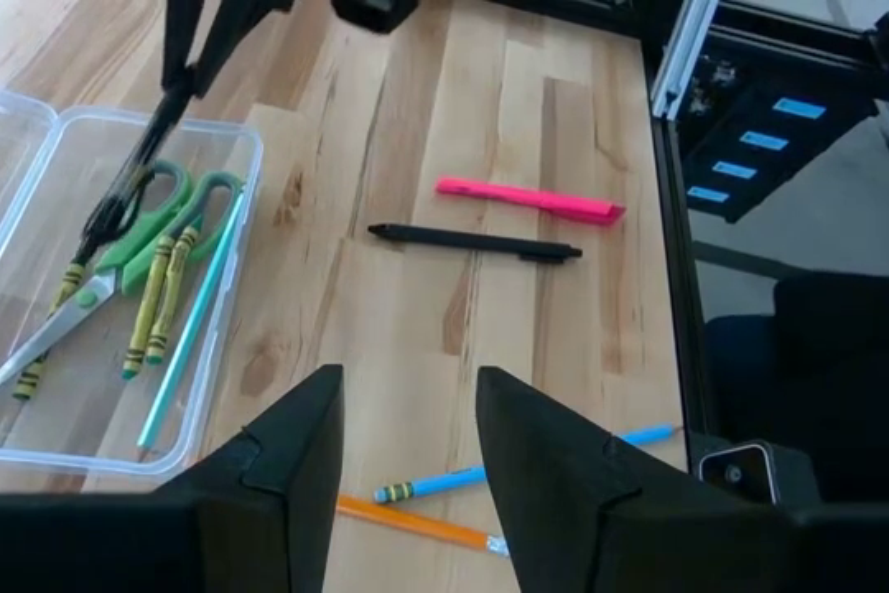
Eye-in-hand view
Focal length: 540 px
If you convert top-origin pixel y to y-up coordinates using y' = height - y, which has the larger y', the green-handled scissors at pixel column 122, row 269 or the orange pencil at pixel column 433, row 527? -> the green-handled scissors
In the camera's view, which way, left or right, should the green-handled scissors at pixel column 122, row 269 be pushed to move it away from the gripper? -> left
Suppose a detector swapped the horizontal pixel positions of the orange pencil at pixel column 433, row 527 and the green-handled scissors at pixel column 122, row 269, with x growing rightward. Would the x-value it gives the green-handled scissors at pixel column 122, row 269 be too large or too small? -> too large
